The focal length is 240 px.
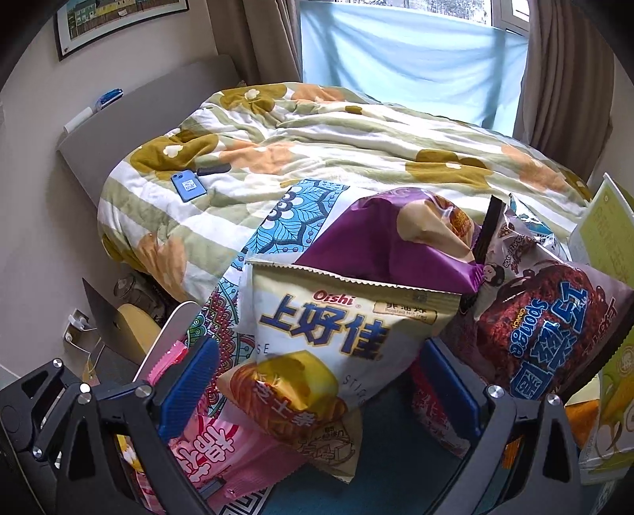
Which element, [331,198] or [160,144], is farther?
[160,144]

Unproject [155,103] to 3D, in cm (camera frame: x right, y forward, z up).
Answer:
(-68.5, 66.6, 70.9)

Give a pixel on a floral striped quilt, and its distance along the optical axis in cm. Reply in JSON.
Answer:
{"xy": [317, 138], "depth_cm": 73.4}

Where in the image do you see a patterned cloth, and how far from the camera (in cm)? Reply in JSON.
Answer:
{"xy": [285, 221], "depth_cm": 25.5}

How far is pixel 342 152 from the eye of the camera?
66.8 cm

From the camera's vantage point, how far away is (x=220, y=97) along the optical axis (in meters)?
0.775

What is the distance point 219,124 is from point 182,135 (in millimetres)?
148

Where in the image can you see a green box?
(606,233)

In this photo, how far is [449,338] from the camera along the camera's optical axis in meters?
0.123

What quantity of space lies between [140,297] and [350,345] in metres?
1.043

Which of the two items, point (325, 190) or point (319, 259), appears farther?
point (325, 190)

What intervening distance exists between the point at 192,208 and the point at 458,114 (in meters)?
1.332

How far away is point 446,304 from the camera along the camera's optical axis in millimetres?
101

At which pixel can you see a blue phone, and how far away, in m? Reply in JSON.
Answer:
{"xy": [188, 187], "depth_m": 0.617}

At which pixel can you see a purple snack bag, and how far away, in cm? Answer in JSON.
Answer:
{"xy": [379, 241], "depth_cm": 13.4}

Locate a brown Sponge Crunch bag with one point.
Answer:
(551,317)

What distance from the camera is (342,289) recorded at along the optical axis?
11.2 cm

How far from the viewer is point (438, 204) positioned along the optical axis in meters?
0.127

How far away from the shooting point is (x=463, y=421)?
0.200ft

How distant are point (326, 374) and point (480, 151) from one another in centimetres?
84.7

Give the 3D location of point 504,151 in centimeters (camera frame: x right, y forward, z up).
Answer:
(64.5, 57.4, 41.3)

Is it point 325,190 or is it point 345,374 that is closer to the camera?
point 345,374

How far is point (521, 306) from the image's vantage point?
0.292 ft
